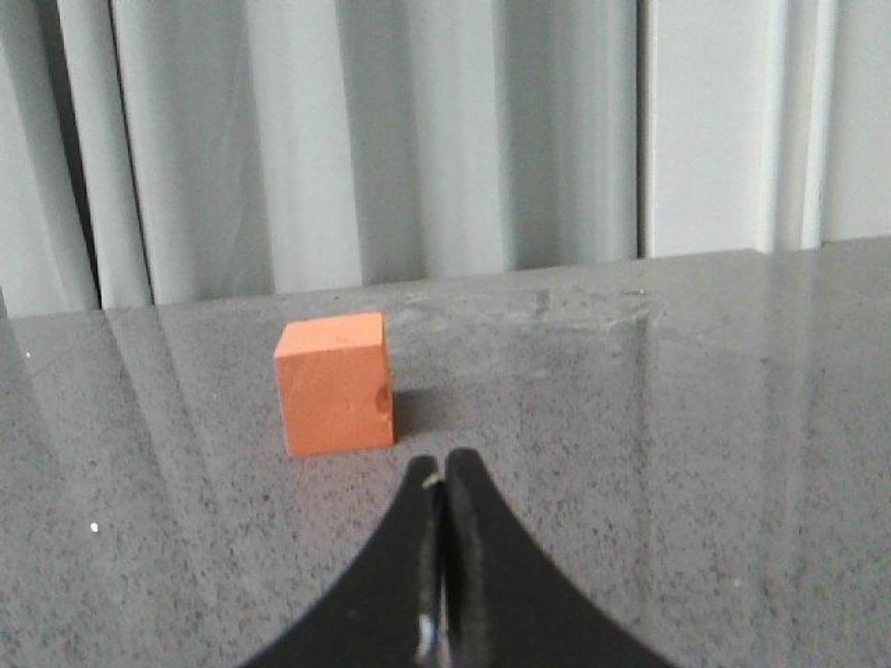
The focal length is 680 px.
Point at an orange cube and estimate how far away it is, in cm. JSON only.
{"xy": [332, 365], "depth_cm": 37.4}
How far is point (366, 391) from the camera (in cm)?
38.0
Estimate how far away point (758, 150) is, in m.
0.699
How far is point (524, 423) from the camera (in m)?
0.401
